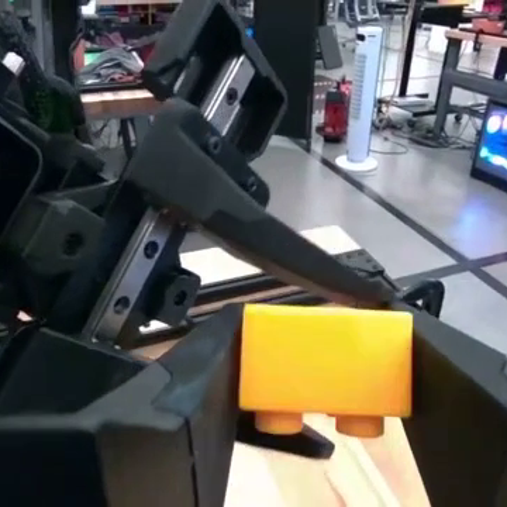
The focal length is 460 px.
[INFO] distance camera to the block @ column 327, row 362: 8.7 cm
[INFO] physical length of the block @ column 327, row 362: 3.4 cm
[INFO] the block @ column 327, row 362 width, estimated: 2.0 cm
